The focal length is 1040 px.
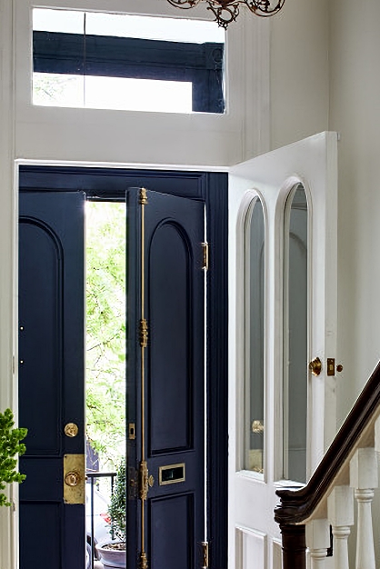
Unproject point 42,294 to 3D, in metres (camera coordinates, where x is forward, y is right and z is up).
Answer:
(5.76, -0.81, -0.05)

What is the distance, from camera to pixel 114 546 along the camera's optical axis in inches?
253

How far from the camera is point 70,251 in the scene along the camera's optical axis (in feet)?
19.0

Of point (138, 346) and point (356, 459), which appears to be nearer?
point (356, 459)

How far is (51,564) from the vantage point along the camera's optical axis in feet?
18.7

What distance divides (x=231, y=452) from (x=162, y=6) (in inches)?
81.5

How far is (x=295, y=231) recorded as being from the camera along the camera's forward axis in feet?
14.5

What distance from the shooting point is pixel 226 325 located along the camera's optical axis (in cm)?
614

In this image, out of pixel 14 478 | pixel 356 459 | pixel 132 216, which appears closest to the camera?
pixel 356 459

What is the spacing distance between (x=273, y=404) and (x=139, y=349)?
54.8 inches

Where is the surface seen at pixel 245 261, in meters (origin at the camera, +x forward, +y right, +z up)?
(4.82, 0.26, 0.11)

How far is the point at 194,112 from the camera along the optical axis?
16.0ft

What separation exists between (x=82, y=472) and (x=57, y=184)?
1.61 metres

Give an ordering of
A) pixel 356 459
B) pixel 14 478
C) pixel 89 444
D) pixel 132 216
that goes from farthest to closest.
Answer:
pixel 89 444, pixel 132 216, pixel 14 478, pixel 356 459

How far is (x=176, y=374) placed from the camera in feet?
19.2

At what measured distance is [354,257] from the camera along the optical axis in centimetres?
473

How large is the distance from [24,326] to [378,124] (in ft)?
7.56

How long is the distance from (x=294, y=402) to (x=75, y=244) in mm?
1885

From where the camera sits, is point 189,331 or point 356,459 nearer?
point 356,459

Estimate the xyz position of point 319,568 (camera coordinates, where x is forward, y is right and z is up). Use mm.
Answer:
(2778, 349, -766)

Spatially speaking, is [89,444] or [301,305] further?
[89,444]

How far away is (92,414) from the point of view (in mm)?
7813

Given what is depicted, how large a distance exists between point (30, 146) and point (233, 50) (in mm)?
1048
